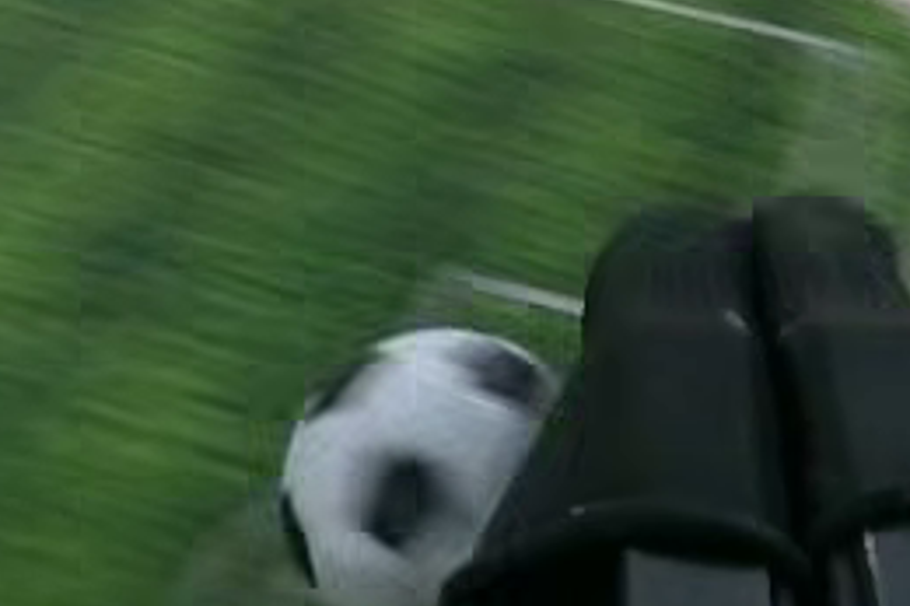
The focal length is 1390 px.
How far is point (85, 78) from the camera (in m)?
0.148
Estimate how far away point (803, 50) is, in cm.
16.2
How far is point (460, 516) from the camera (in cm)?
8.8
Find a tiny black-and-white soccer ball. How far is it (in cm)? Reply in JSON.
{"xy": [411, 443], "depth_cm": 9.2}
